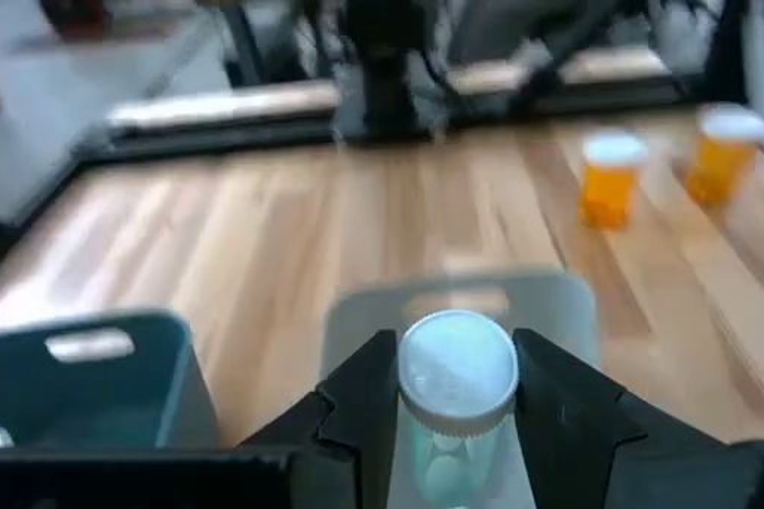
Query: If a robot cleared objects in order of distance from the camera, nearest first, would the white cap at (459, 376) be cleared before the orange bottle at (613, 149)?
Result: yes
Query: If this photo were rotated 90 degrees counterclockwise, would the white cap at (459, 376) be above or below the orange bottle at (613, 149)?
Result: below
Query: If a torch held at the camera lights two identical objects, which ends up lit more strongly, the orange bottle at (613, 149) or the white cap at (459, 376)?
Result: the white cap
Query: After rotating the photo 90 degrees clockwise, is the orange bottle at (613, 149) higher or lower than the white cap at (459, 376)?
Result: lower
